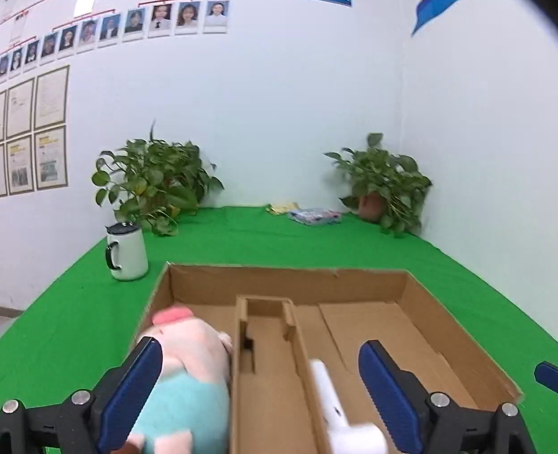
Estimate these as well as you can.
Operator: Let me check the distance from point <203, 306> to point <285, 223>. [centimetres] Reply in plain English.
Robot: They're about 62.4 cm apart.
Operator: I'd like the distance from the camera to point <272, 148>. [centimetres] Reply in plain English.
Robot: Roughly 120.8 cm from the viewpoint.
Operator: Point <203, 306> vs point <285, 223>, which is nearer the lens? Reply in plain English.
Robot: Point <203, 306> is the nearer one.
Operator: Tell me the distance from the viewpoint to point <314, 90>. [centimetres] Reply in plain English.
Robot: I'd estimate 115.2 cm.
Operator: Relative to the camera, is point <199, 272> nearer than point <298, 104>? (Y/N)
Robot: Y.
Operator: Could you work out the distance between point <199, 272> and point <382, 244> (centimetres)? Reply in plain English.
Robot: I get 67.5 cm.
